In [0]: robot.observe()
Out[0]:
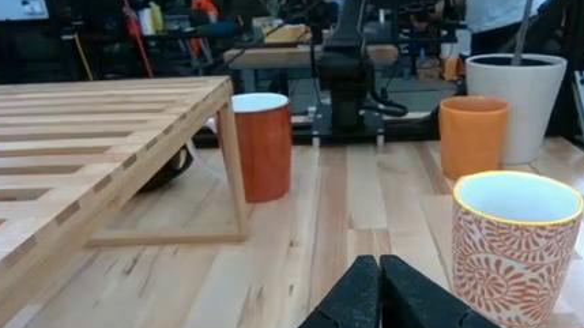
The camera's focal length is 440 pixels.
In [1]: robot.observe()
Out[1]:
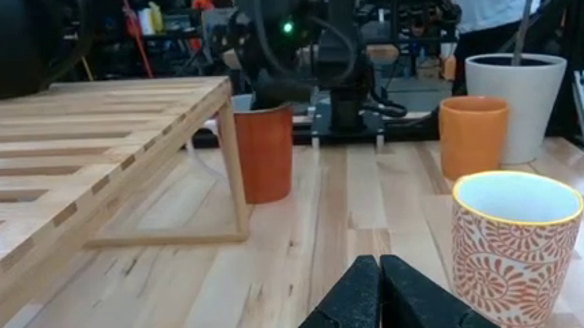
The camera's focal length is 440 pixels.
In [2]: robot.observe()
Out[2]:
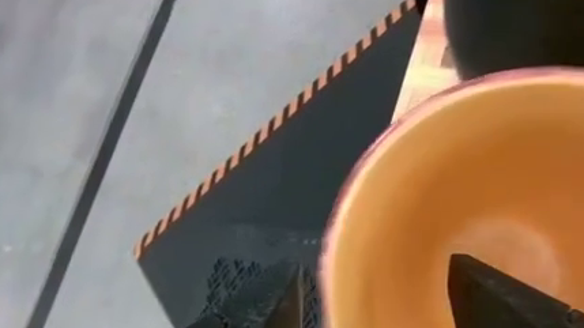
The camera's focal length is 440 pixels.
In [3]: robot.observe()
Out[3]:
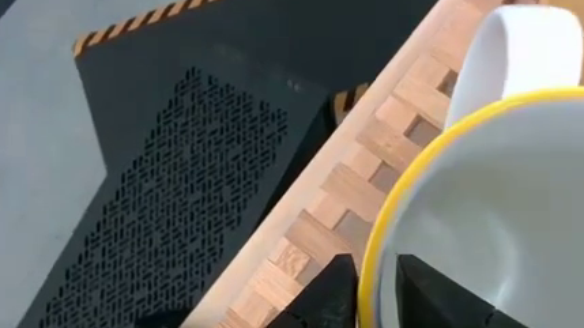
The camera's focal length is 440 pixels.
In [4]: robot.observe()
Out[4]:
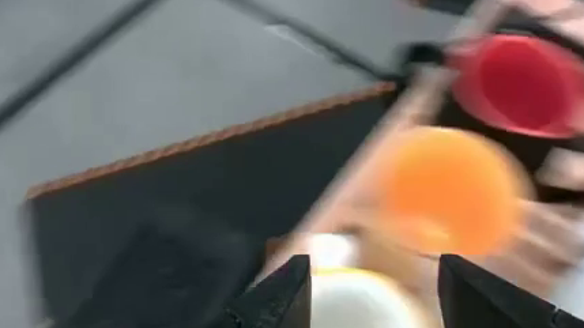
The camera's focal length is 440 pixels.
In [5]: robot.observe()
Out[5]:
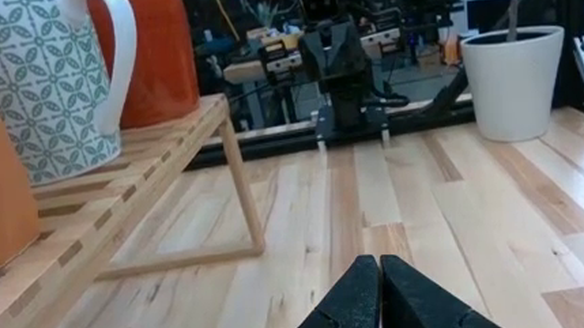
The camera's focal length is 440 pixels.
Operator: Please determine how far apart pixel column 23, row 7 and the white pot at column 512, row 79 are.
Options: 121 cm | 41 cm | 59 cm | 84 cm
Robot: 59 cm
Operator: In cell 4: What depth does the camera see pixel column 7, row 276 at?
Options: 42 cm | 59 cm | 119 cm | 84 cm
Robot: 119 cm
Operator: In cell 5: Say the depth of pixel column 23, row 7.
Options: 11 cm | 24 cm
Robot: 24 cm
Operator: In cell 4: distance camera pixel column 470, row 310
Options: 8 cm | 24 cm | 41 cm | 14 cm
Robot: 8 cm
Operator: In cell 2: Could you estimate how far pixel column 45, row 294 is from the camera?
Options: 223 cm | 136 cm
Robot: 136 cm
